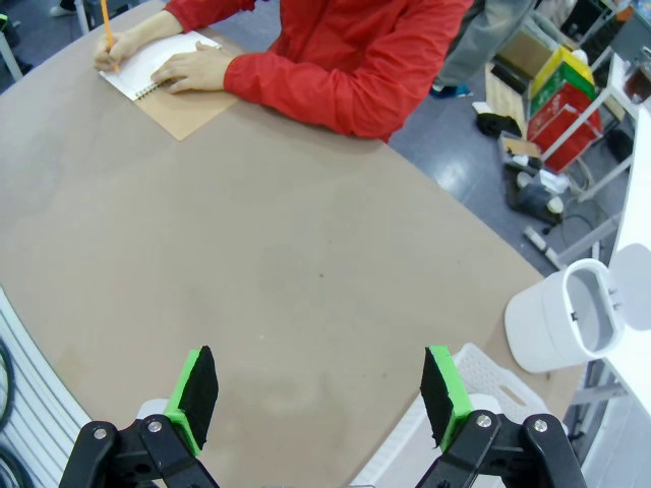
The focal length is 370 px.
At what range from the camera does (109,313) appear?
1.354ft

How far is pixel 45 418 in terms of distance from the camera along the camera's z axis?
1.117 ft

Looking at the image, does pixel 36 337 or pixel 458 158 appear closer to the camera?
pixel 36 337

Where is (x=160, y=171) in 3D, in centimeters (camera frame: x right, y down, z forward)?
(-24.7, -12.2, 50.2)

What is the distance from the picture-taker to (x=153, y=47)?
0.601 m

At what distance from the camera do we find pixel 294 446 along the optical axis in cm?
39.6

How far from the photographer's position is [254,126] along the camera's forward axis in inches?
22.10

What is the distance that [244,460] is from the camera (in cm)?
37.9

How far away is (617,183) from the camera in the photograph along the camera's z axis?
7.020 ft

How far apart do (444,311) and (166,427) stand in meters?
0.463

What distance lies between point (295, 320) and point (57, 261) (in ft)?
1.141

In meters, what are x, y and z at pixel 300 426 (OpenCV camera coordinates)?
(-0.031, 0.207, 0.407)

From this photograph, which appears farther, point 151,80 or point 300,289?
point 151,80

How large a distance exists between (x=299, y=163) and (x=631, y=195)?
869mm

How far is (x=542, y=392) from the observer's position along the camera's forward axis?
474 mm

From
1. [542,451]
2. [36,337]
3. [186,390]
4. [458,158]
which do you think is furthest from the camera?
[458,158]

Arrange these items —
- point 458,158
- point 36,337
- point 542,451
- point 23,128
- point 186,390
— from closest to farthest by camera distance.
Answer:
point 542,451 → point 186,390 → point 36,337 → point 23,128 → point 458,158

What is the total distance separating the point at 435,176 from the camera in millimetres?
1747

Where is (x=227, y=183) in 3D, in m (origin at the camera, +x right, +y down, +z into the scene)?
(-0.143, -0.100, 0.513)

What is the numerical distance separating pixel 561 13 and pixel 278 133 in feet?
11.285

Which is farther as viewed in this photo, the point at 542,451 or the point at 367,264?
the point at 367,264

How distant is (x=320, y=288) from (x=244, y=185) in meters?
0.185

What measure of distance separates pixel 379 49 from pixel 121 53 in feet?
1.488
